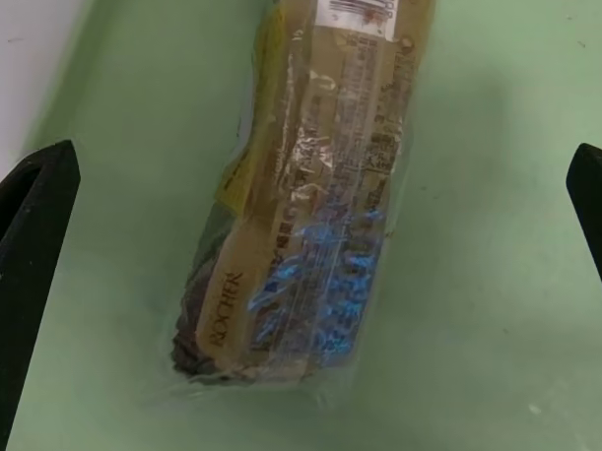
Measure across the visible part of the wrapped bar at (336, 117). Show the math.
True span ≈ 3.2 cm
Opposite edges: (252, 99), (404, 132)
Apparent span = √((404 − 252)² + (132 − 99)²) = 156 px
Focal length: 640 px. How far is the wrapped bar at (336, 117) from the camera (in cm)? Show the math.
Depth = focal length × true span / apparent span = 640 × 3.2 / 156 = 13.1 cm
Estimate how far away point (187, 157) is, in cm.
16.4
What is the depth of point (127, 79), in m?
0.165
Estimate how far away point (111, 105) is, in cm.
16.5
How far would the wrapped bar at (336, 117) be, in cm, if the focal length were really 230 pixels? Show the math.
Depth = focal length × true span / apparent span = 230 × 3.2 / 156 = 4.7 cm
